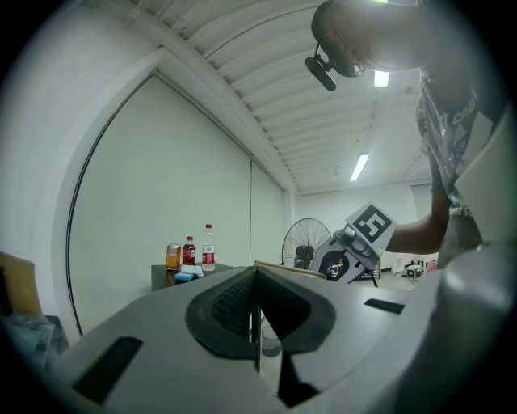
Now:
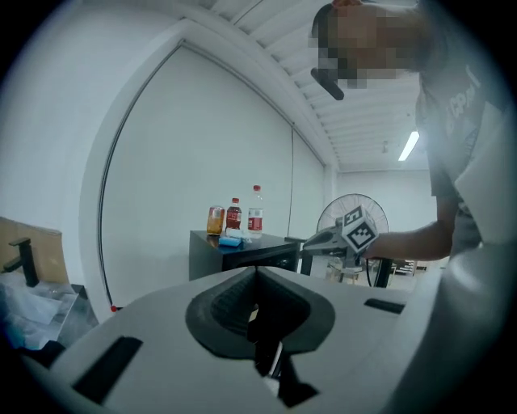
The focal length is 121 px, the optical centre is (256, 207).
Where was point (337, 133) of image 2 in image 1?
[293, 161]
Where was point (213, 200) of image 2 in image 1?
[172, 236]
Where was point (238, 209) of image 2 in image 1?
[192, 246]
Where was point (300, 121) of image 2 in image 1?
[258, 153]
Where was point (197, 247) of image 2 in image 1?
[158, 280]
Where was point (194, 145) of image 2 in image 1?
[155, 180]
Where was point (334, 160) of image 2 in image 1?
[292, 185]
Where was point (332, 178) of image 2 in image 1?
[291, 200]
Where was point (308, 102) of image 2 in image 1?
[266, 135]
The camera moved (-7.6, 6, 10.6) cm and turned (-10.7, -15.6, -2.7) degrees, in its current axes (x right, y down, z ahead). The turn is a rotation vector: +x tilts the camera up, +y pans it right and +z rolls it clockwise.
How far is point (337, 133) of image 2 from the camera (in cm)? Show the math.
In image 1: (293, 161)
Lens distortion: too large to triangulate
Depth ≈ 202.7 cm
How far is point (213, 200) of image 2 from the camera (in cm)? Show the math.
In image 1: (172, 236)
Lens distortion: too large to triangulate
Depth ≈ 86.0 cm
